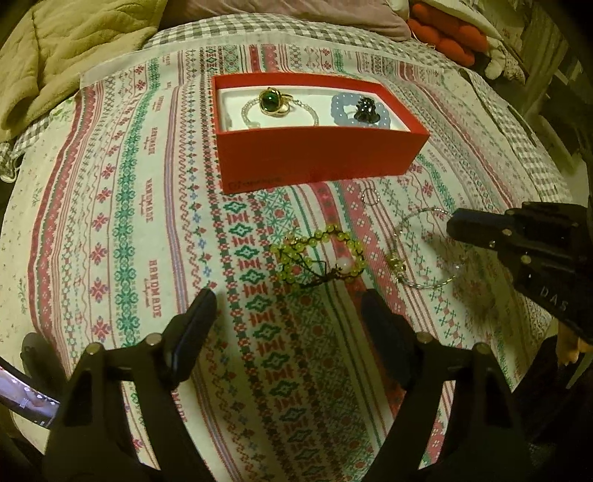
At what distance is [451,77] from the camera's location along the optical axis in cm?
38.8

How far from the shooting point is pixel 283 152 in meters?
0.146

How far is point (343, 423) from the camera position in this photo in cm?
10.4

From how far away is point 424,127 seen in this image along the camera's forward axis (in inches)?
6.51

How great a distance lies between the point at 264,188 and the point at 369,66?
0.372 metres

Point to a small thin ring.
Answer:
[370,195]

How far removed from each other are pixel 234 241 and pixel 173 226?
0.154ft

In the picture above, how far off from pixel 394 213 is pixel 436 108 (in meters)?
0.306

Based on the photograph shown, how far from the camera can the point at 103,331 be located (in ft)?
0.359

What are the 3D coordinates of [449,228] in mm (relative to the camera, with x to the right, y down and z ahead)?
(116, -4, 133)

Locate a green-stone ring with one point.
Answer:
(272, 101)

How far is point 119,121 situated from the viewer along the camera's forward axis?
198mm

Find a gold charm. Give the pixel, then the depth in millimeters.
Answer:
(397,265), 163 millimeters

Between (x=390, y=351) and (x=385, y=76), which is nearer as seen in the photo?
(x=390, y=351)

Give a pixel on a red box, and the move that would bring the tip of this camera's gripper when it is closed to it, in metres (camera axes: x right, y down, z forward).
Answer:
[318, 158], offset (0.023, -0.090, 0.028)

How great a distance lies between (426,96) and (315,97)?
29.7 centimetres

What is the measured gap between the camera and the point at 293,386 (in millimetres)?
112

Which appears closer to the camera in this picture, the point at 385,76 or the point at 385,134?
the point at 385,134

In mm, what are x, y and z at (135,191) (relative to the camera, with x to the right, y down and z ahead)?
(-126, -35, 157)

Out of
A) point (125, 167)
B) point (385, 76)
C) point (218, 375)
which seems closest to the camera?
point (218, 375)

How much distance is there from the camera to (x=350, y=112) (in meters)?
0.185

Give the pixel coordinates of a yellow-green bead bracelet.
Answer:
(320, 255)

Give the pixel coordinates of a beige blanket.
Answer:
(55, 55)
